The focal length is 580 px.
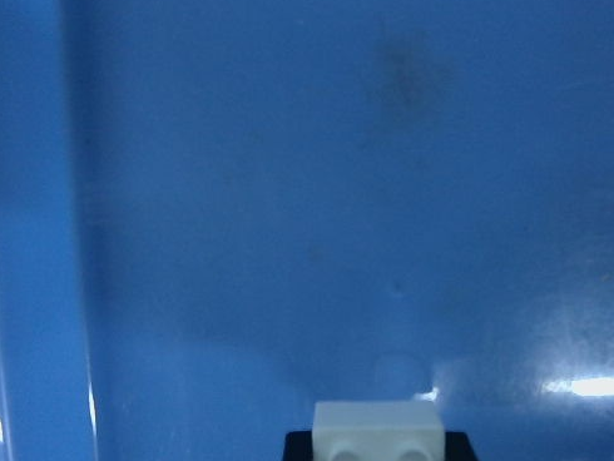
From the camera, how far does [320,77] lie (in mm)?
193

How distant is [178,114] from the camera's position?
20.1cm

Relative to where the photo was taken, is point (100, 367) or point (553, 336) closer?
point (553, 336)

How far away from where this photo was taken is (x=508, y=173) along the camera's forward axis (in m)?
0.187

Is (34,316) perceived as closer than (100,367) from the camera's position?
Yes

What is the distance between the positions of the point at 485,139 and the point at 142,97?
0.379ft

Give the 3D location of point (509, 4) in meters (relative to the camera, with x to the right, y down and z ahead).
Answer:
(0.064, -0.072, 0.184)

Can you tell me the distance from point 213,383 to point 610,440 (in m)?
0.138

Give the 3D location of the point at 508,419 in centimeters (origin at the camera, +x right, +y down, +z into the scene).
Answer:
(6.9, 6.4, 19.3)

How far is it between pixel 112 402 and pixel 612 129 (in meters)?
0.194

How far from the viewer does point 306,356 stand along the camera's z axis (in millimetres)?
201

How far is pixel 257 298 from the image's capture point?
202mm

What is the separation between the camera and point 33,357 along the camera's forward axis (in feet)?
0.607

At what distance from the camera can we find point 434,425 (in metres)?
0.140

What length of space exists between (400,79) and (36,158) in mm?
117

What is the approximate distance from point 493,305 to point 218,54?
12.4 cm

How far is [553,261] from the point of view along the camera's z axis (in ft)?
0.613

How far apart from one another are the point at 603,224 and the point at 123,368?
0.172 metres

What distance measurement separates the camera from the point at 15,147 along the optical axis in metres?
0.180

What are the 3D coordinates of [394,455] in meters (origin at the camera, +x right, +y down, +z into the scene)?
(0.021, 0.055, 0.140)
